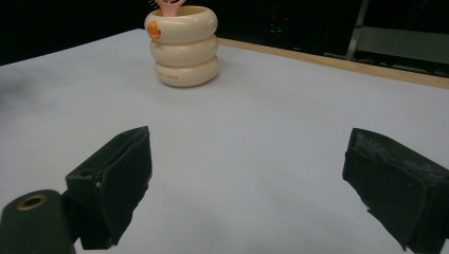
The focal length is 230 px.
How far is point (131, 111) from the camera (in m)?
0.299
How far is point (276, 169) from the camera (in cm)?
21.0
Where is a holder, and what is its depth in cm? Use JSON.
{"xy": [183, 44], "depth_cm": 30.9}
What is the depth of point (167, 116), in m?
0.287
